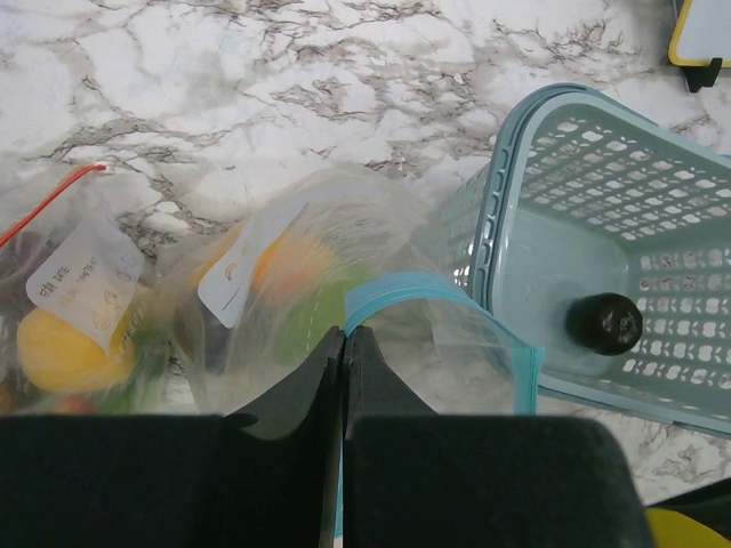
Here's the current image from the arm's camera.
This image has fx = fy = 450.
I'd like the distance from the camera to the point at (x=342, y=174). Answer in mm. Close to 416 mm.
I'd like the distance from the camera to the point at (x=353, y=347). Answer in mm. Close to 121 mm.
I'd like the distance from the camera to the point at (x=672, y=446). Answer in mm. Close to 500 mm.
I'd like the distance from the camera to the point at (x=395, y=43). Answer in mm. Close to 443 mm.
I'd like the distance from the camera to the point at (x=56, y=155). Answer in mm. Close to 356 mm.
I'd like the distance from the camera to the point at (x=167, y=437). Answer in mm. Close to 32 mm.
